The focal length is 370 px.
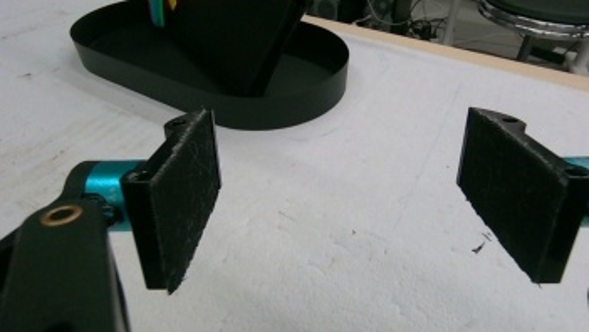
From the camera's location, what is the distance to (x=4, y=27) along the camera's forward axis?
444 millimetres

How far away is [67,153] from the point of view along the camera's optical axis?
266 millimetres

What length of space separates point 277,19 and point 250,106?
0.07 m

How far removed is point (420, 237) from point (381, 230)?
22 mm

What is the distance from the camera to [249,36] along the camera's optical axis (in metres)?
0.30

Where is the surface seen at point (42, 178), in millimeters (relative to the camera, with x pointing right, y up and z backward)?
(-166, -8, -247)

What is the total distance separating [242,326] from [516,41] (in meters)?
2.23

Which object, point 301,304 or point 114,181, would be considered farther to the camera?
point 301,304

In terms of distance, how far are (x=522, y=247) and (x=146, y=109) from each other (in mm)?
290

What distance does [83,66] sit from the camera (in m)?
0.37

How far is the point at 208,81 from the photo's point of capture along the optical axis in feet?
1.11

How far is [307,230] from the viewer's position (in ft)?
0.69

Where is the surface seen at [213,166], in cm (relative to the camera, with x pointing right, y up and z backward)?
(-2.5, 0.0, -11.3)

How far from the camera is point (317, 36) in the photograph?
0.36 m

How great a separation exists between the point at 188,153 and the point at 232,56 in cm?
24.1

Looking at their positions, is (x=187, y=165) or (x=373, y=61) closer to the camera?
(x=187, y=165)

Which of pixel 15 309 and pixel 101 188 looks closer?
pixel 15 309

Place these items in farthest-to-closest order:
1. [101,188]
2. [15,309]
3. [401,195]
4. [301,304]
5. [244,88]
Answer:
1. [244,88]
2. [401,195]
3. [301,304]
4. [101,188]
5. [15,309]

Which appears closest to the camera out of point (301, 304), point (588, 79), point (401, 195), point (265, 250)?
point (301, 304)

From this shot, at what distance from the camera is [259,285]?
0.19m

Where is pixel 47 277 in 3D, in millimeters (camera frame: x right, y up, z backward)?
(-37, -17, -57)

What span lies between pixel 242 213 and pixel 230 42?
168 mm

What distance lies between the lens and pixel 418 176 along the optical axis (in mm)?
240
